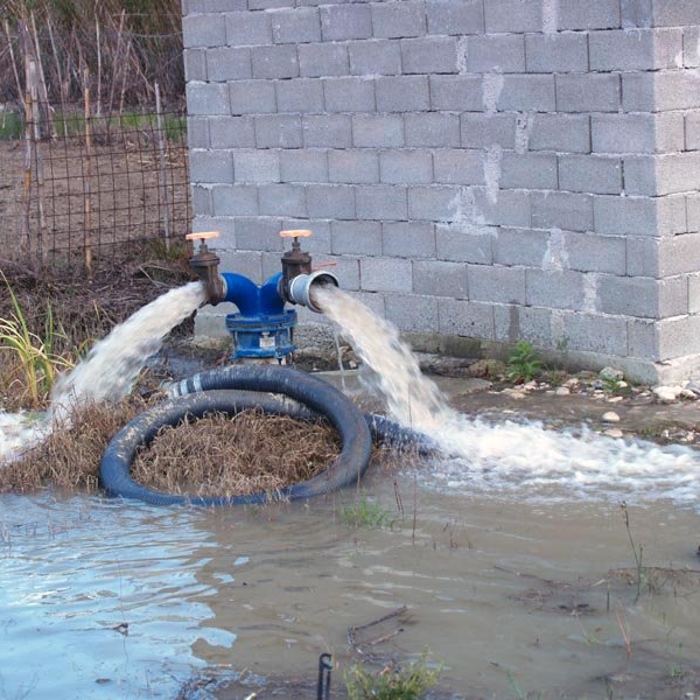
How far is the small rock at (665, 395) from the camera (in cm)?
709.8
